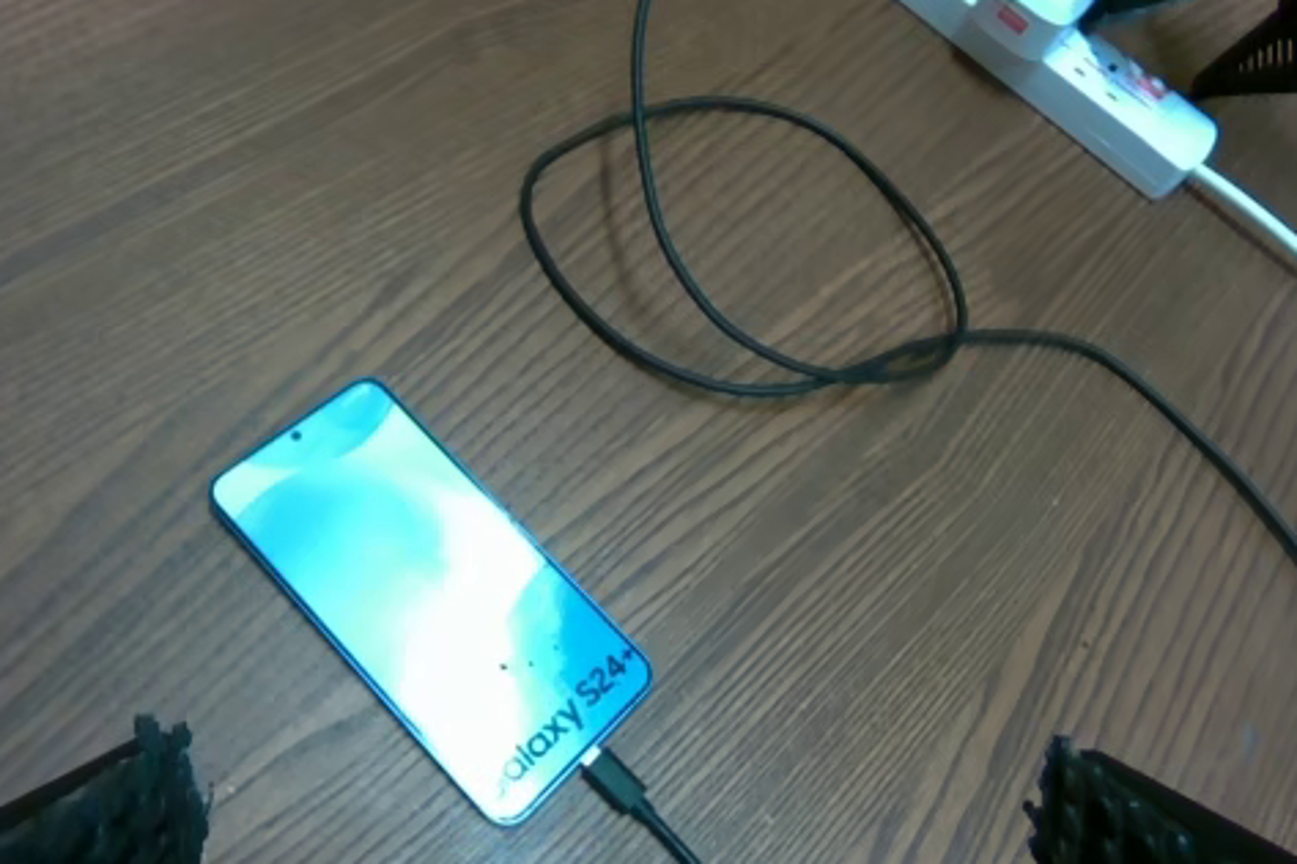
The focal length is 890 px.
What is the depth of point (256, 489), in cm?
31.2
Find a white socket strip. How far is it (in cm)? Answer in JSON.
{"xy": [1109, 102], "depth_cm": 48.8}
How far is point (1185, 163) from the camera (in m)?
0.480
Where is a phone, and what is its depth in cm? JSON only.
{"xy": [451, 610], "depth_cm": 30.9}
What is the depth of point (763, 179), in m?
0.439
